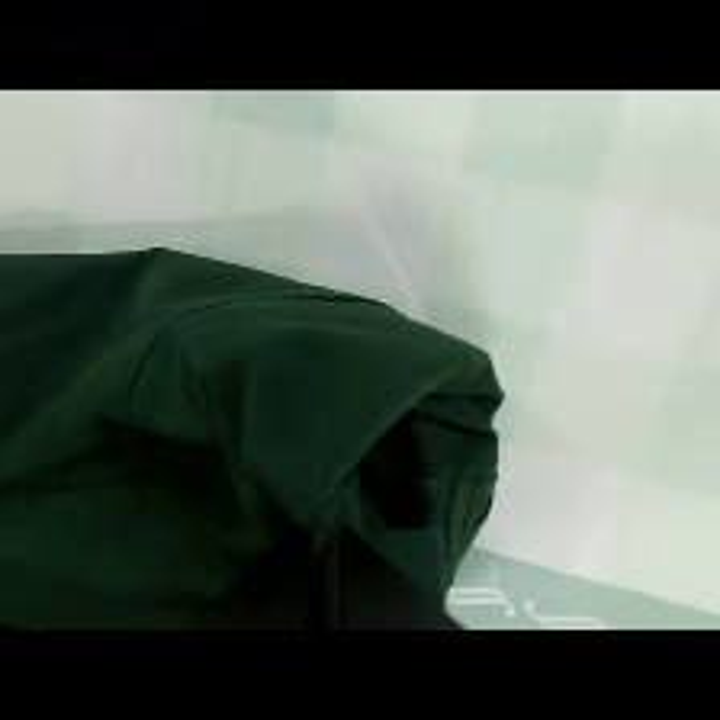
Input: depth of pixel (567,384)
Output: 24 cm
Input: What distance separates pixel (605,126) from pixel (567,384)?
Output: 8 cm
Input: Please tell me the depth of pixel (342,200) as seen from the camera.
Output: 24 cm
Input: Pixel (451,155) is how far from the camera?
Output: 23 cm
